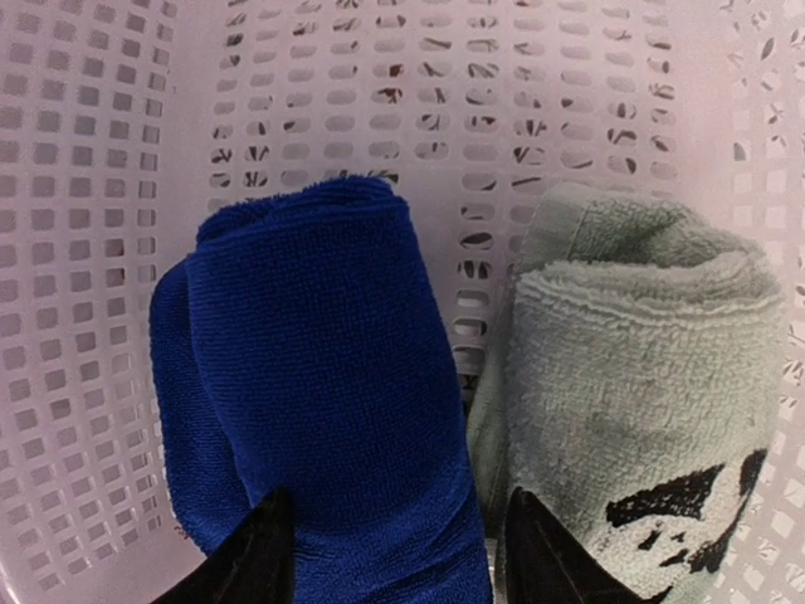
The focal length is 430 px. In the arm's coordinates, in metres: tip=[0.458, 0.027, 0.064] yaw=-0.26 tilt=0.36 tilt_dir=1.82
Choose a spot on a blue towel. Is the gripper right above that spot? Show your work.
Blue towel: pixel (306, 370)
Going straight down, the gripper lands at: (401, 510)
Offset right in the image ≈ -0.019 m
Offset up in the image ≈ 0.036 m
Image right, in the arm's axes = (cos(yaw), sin(yaw)) = (cos(-0.26), sin(-0.26)) = (0.966, -0.257)
Image up, in the arm's axes = (-sin(yaw), cos(yaw)) = (0.257, 0.966)
Move = offset right × image right + offset up × image up = -0.019 × (0.966, -0.257) + 0.036 × (0.257, 0.966) = (-0.009, 0.040) m
New position = tip + move = (0.458, 0.027) + (-0.009, 0.040) = (0.449, 0.067) m
Length of the move = √((-0.009)² + 0.040²) = 0.041 m
Lined up (within 0.02 m)? 0.041 ≥ 0.02, so no
